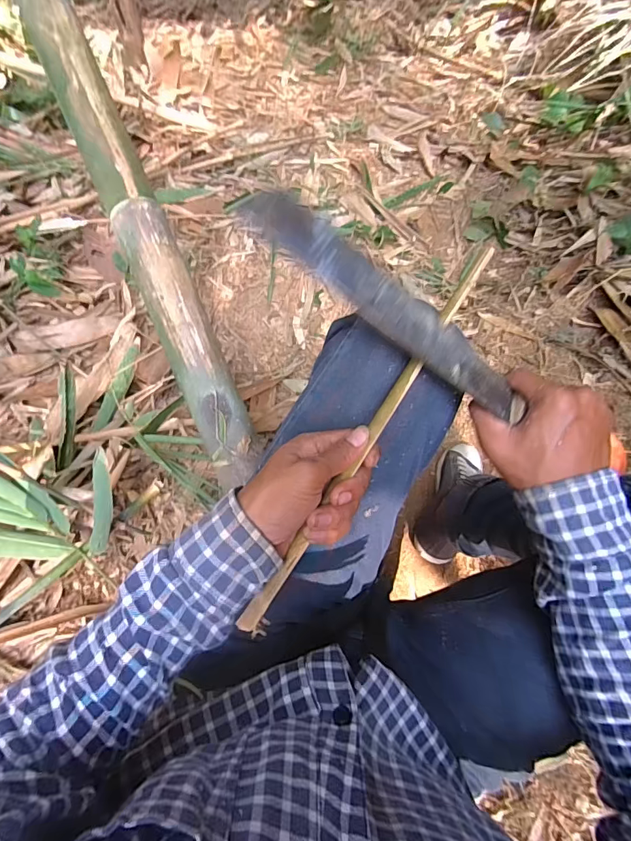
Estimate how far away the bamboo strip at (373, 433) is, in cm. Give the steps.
Edge pixels: (490, 245), (243, 631)
True size ≈ 34.5 cm
Apparent size = √((490 - 243)² + (631 - 245)²) = 458 px
Focal length ≈ 430 px
Distance = focal length · true size / apparent size = 430 · 34.5 / 458 = 32.4 cm
